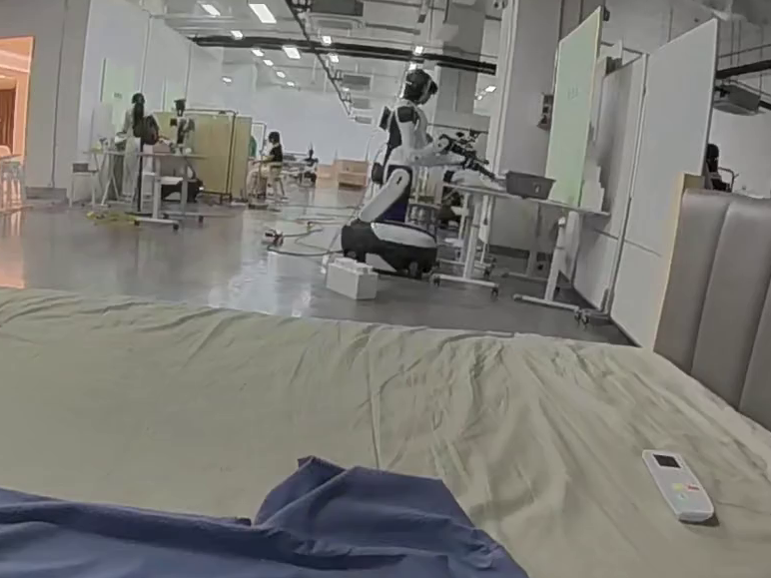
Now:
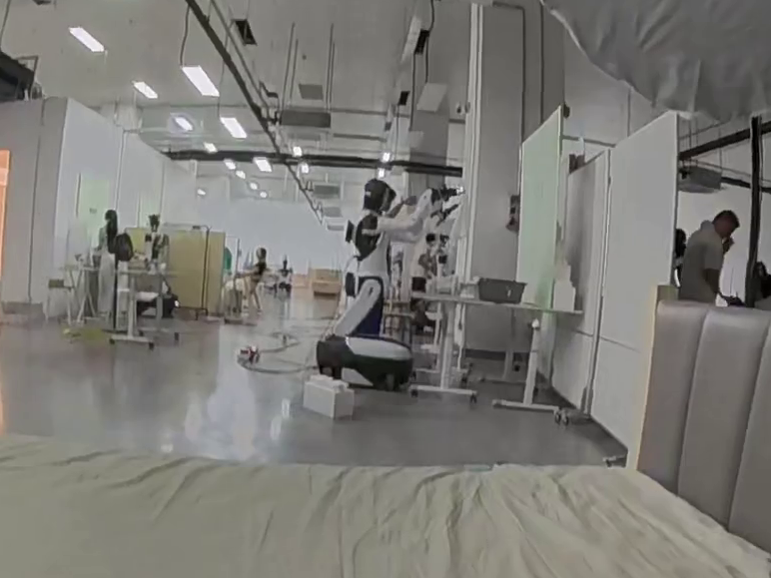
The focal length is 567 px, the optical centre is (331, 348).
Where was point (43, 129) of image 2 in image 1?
[67, 15]
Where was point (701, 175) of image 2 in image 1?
[738, 95]
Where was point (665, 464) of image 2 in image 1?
[681, 346]
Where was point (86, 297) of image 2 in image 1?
[110, 181]
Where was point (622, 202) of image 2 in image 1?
[656, 110]
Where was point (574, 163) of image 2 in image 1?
[610, 66]
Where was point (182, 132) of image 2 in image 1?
[209, 18]
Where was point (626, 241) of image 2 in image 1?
[658, 146]
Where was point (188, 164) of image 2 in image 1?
[215, 50]
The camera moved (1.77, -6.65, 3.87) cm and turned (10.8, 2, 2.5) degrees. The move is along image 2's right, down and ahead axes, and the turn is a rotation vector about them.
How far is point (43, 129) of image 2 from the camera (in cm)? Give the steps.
Match in image 1: (67, 15)
Lens distortion: too large to triangulate
Depth ≈ 633.4 cm
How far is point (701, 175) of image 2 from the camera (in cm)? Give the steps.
Match in image 1: (738, 95)
Lens distortion: too large to triangulate
Depth ≈ 728.6 cm
